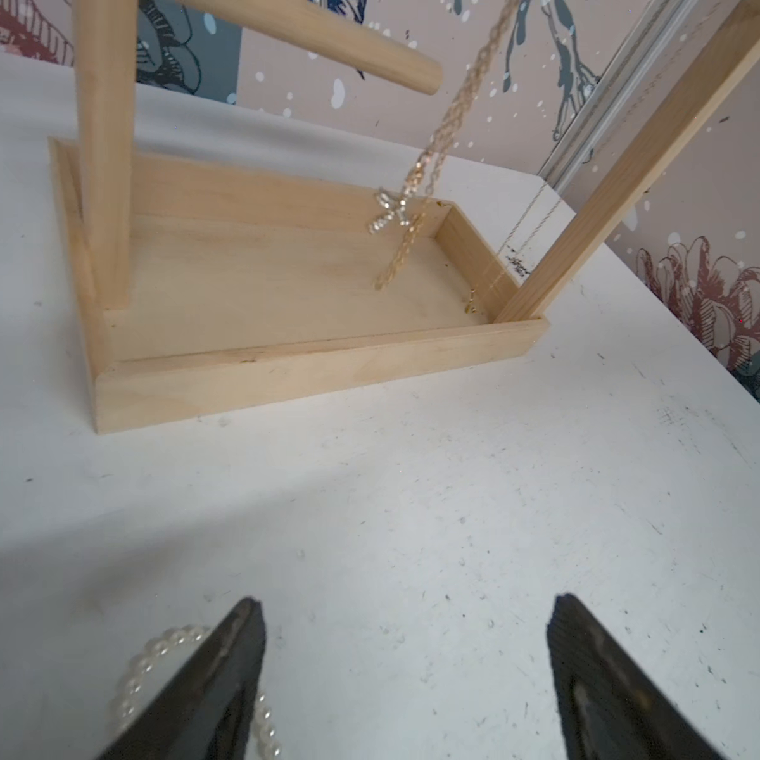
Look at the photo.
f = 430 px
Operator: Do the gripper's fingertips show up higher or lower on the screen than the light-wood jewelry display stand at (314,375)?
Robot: lower
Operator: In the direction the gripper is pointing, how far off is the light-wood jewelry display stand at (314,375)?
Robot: 14.1 centimeters
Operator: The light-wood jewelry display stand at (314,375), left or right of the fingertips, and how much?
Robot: left 4.8 centimeters
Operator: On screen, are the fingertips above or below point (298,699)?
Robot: above
